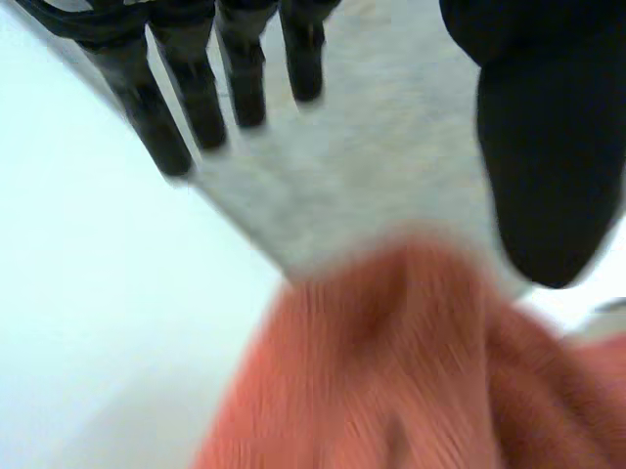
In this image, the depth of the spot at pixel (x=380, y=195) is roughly 49.0 cm.
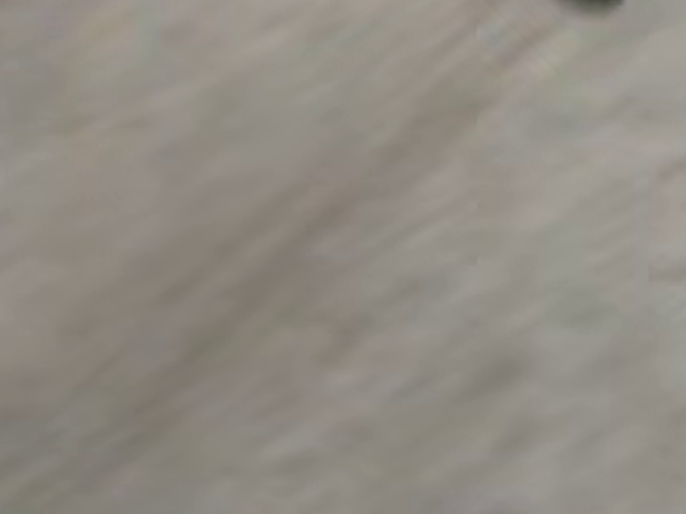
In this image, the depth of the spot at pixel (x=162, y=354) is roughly 56.4 cm.
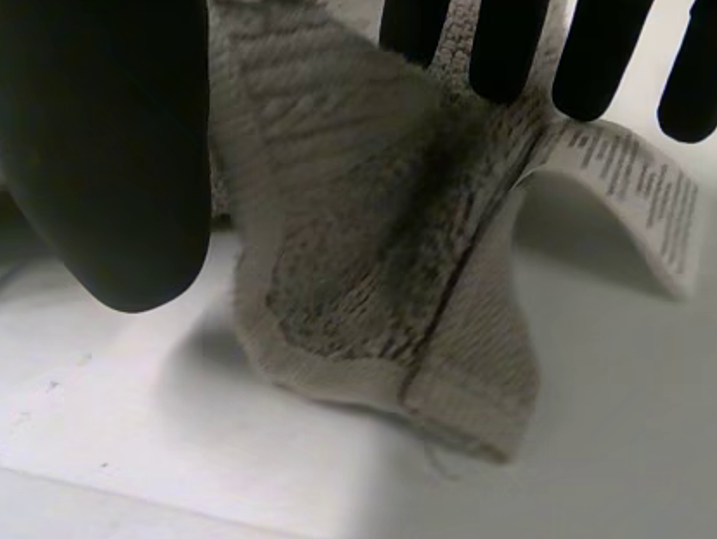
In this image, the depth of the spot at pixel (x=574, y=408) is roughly 18.0 cm.
